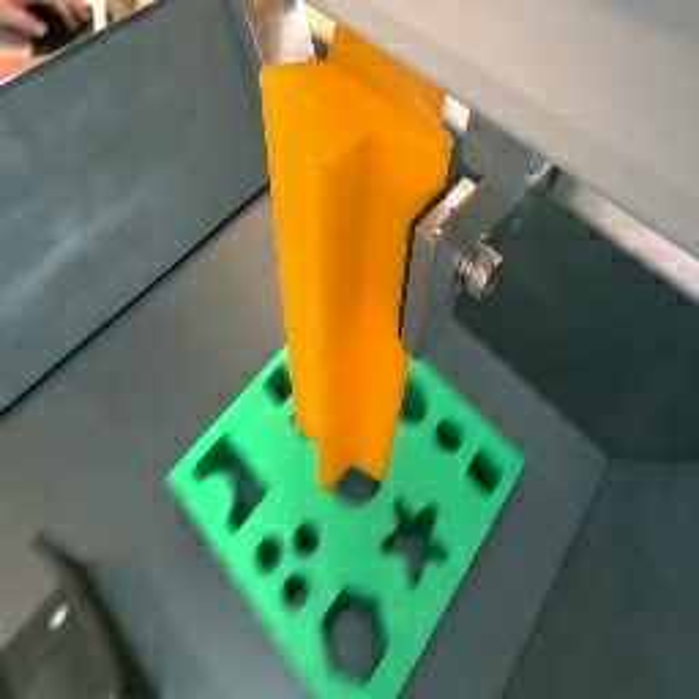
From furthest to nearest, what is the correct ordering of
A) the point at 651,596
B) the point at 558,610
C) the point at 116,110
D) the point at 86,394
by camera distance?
the point at 116,110
the point at 86,394
the point at 558,610
the point at 651,596

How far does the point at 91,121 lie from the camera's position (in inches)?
19.10

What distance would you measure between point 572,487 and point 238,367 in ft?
1.19

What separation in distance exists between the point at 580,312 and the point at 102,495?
478 millimetres

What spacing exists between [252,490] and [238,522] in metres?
0.03

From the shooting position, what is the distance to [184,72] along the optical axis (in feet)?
1.76

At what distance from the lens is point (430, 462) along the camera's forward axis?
0.38m

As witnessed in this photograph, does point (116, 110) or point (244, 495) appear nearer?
point (244, 495)

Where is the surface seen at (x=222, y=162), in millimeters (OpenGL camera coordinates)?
(-158, 187, -565)

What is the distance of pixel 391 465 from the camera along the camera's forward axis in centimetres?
38.1

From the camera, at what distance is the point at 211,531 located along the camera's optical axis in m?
0.35

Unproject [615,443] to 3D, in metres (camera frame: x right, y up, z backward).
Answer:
(0.276, -0.071, -0.425)

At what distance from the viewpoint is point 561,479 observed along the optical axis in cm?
42.8

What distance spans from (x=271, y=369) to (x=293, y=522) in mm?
116

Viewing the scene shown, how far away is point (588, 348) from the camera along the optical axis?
40.4cm

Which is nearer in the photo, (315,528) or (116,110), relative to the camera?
(315,528)

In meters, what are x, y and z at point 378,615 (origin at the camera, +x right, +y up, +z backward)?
(0.031, -0.172, -0.365)

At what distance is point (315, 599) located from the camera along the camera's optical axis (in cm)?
33.4

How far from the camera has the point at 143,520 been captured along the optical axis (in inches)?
16.04

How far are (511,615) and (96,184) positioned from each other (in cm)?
55.2

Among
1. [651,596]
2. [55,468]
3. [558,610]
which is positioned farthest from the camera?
[55,468]

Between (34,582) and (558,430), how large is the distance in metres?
0.52

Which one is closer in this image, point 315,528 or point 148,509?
point 315,528
